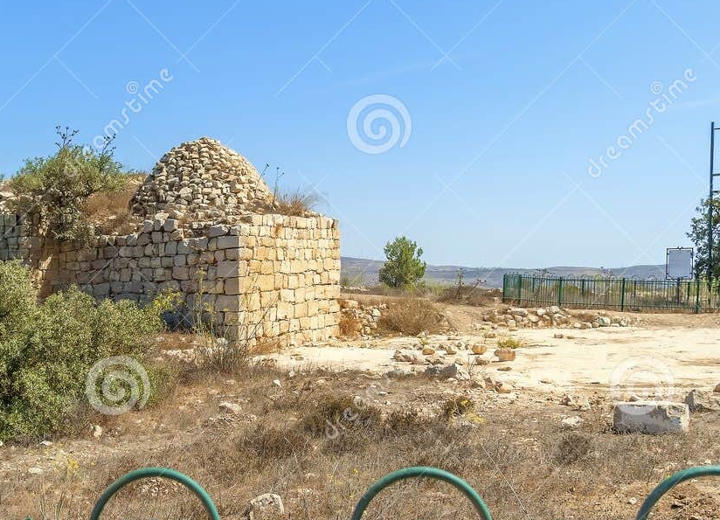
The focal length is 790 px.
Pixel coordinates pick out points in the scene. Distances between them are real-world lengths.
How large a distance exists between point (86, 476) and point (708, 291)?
25880mm

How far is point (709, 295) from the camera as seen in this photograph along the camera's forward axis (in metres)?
27.7

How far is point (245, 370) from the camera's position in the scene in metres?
11.5

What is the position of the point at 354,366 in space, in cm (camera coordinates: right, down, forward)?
(-12, 172, 1282)

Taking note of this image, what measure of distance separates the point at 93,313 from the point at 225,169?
11064mm

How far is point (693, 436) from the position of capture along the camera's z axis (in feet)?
24.5

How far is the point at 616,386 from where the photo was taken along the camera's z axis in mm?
10763

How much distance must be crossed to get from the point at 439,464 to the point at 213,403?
406cm

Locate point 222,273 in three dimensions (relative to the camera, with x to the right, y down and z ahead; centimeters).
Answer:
(-269, 26, 1521)

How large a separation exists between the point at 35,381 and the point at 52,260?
10.1 meters

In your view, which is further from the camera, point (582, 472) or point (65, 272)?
point (65, 272)

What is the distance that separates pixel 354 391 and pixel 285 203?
967cm

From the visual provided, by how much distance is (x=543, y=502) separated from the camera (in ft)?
17.9

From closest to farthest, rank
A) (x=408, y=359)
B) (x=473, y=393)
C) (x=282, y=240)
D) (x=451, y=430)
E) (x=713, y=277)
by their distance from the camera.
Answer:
(x=451, y=430) < (x=473, y=393) < (x=408, y=359) < (x=282, y=240) < (x=713, y=277)

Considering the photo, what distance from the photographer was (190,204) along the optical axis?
18153 mm

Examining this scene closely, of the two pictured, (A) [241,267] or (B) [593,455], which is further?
(A) [241,267]

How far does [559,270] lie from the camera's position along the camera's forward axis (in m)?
31.0

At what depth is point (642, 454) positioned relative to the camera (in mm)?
6634

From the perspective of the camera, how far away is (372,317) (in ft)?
66.9

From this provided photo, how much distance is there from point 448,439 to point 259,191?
13270mm

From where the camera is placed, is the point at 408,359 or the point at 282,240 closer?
the point at 408,359

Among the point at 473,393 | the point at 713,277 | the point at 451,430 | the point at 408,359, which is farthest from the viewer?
the point at 713,277

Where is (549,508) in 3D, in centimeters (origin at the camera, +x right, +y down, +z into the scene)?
(120, 161, 532)
